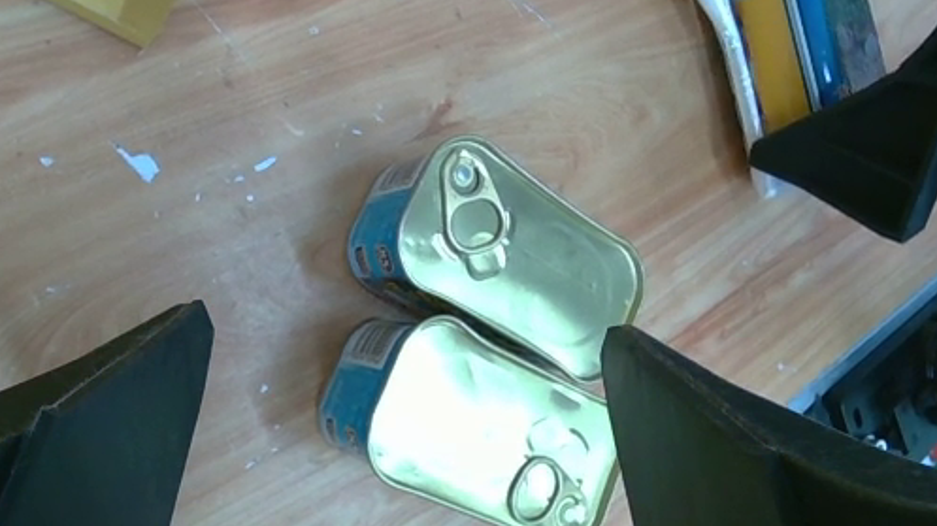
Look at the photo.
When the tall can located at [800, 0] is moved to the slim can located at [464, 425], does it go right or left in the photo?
left
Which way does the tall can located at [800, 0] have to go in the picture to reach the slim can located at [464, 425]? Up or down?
down
